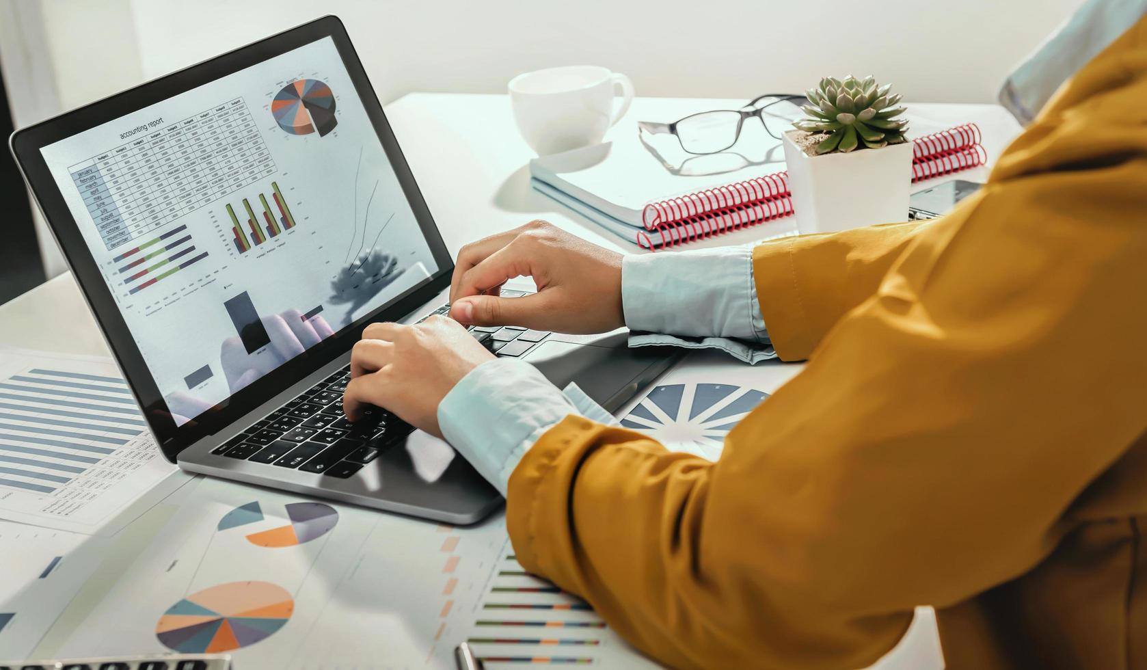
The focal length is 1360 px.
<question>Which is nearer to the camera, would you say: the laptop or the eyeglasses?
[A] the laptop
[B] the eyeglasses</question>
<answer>[A]</answer>
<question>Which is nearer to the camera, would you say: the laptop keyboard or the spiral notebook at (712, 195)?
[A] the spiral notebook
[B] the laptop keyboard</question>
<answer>[B]</answer>
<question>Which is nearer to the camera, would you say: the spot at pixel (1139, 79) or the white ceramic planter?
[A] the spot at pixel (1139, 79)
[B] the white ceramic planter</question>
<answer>[A]</answer>
